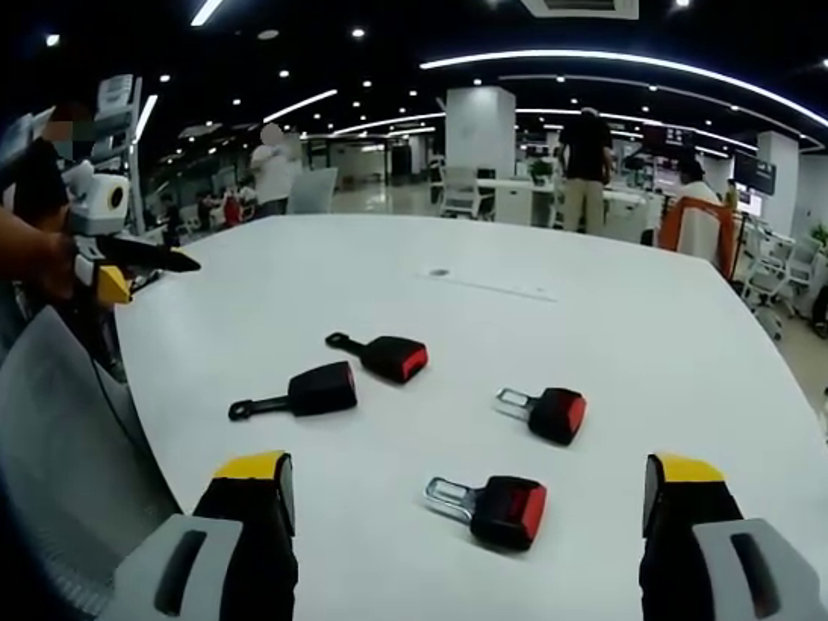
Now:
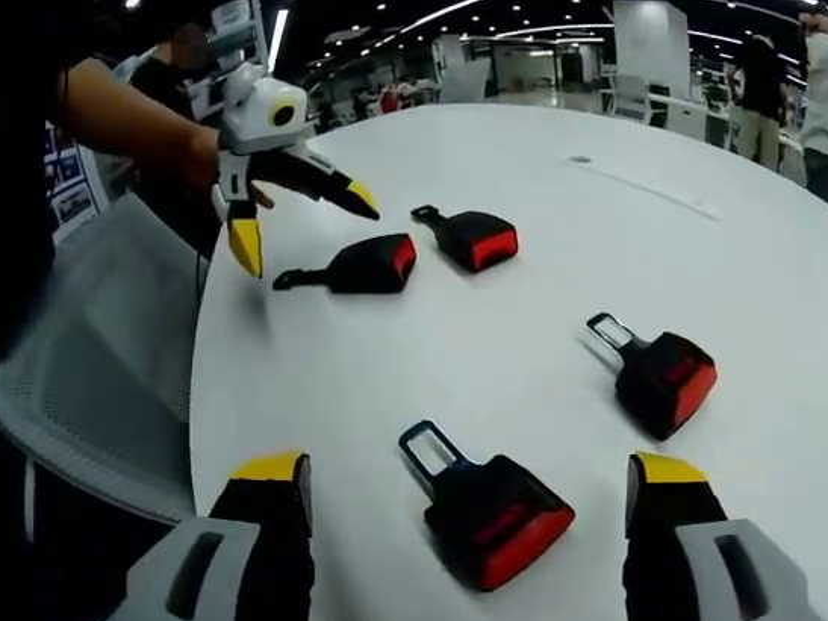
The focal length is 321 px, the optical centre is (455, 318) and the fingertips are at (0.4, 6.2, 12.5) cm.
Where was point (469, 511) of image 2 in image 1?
[491, 512]
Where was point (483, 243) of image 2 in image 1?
[407, 360]
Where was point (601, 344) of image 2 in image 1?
[510, 407]
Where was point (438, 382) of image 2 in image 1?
[420, 455]
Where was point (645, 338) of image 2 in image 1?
[535, 395]
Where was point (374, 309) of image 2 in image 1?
[341, 422]
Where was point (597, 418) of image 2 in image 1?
[524, 444]
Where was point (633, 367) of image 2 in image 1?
[535, 412]
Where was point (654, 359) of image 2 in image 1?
[547, 404]
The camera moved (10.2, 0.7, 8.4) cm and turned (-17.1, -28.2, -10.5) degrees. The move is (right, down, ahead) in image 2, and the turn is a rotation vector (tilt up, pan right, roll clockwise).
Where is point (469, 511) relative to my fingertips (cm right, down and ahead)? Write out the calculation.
In image 1: (491, 512)
Lens distortion: large, but it mostly cancels out here
With the camera's turn undone = (491, 512) rotated by (17.1, 28.2, 10.5) degrees = (626, 435)
Shift in x = 626 − 469 = 157 px
Pixels from centre = 626 − 455 = 171 px
Depth = (focal length × move right − pixels from centre × move ahead) ÷ shift = (321 × 10.2 − 171 × 8.4) ÷ 157 = (3274.2 − 1436.4) ÷ 157 = 1837.8 ÷ 157 = 11.7 cm
Right of the camera ≈ 0.6 cm
Down from the camera ≈ 8.1 cm
Offset = (right, down, depth) − fingertips = (0.6, 8.1, 11.7) − (0.4, 6.2, 12.5) = (0.2, 1.9, -0.8) cm
Is that point where the fingertips would close? no
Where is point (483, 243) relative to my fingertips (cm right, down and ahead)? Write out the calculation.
In image 1: (407, 360)
Lens distortion: small
With the camera's turn undone = (407, 360) rotated by (17.1, 28.2, 10.5) degrees = (572, 267)
Shift in x = 572 − 483 = 89 px
Pixels from centre = 572 − 455 = 117 px
Depth = (focal length × move right − pixels from centre × move ahead) ÷ shift = (321 × 10.2 − 117 × 8.4) ÷ 89 = (3274.2 − 982.8) ÷ 89 = 2291.4 ÷ 89 = 25.7 cm
Right of the camera ≈ 2.3 cm
Down from the camera ≈ -6.2 cm
Offset = (right, down, depth) − fingertips = (2.3, -6.2, 25.7) − (0.4, 6.2, 12.5) = (1.9, -12.4, 13.2) cm
Is that point where the fingertips would close? no
